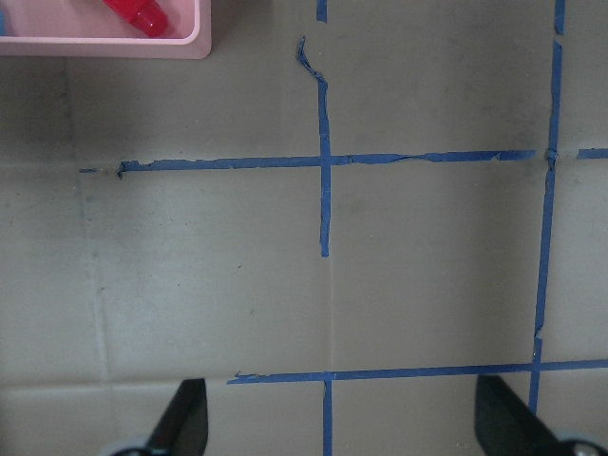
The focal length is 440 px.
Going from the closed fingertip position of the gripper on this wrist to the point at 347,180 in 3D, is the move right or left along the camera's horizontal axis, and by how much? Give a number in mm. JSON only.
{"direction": "right", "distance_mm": 31}

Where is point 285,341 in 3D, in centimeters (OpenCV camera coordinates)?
(-2.3, 12.6, 49.1)

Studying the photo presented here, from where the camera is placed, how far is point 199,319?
19.00 inches

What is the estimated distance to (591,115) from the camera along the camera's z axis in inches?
18.03

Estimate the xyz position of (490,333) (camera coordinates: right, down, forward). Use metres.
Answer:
(0.208, 0.119, 0.498)

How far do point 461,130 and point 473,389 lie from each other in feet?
0.966

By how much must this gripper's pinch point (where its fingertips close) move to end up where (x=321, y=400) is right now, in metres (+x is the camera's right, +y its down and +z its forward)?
(0.006, 0.139, 0.345)

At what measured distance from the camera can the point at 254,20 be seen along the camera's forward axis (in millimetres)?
429

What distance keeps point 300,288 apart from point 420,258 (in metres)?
0.134

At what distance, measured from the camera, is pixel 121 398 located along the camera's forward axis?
19.52 inches

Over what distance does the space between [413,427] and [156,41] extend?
1.572 ft

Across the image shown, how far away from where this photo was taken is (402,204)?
0.467m

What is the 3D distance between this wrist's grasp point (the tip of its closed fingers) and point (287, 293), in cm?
32.2

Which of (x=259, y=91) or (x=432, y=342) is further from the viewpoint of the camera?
(x=432, y=342)

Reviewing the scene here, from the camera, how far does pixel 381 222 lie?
1.543 feet

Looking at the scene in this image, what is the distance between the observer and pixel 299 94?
443mm

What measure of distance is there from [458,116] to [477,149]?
0.132 feet

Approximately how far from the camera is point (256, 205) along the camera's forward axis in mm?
462

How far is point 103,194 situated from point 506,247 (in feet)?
1.416

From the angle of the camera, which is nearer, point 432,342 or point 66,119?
point 66,119

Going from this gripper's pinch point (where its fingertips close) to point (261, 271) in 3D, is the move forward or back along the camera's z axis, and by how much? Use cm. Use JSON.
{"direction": "forward", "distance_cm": 31.5}

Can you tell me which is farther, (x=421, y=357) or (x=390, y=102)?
(x=421, y=357)

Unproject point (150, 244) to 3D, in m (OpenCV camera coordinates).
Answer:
(-0.164, 0.017, 0.466)

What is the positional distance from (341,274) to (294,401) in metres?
0.159

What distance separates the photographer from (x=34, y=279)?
1.536 ft
